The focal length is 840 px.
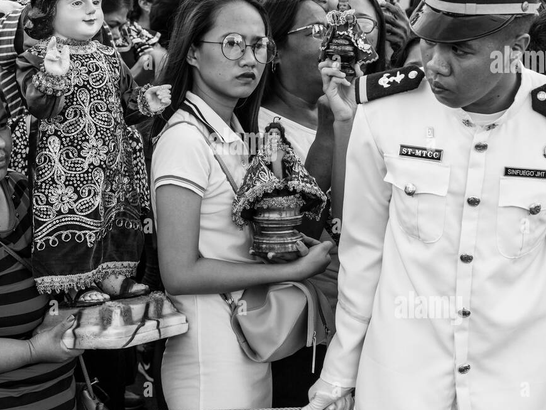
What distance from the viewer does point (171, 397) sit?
2.52 m

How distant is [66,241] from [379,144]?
917mm

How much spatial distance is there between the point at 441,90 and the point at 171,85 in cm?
89

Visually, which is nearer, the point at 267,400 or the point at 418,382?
the point at 418,382

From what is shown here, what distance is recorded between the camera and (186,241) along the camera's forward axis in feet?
7.83

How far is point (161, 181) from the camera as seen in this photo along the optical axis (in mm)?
2401

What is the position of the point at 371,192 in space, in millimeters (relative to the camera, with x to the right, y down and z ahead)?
(260, -35, 2234)

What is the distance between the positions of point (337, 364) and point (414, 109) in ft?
2.33

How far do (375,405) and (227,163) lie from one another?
2.73 ft

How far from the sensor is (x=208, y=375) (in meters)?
2.45

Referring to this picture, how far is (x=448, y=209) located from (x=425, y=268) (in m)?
0.16

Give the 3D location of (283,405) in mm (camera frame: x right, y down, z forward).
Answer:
(32, 650, 2753)

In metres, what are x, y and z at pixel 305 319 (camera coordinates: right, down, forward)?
(0.09, 0.34, 2.51)

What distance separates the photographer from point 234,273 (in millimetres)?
2428

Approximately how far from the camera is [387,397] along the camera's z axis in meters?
2.17

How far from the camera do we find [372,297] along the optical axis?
2.25 m

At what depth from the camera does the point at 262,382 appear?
255 centimetres

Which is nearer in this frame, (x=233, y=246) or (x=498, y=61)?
(x=498, y=61)

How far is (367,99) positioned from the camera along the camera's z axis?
2254 mm

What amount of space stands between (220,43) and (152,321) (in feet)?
2.82
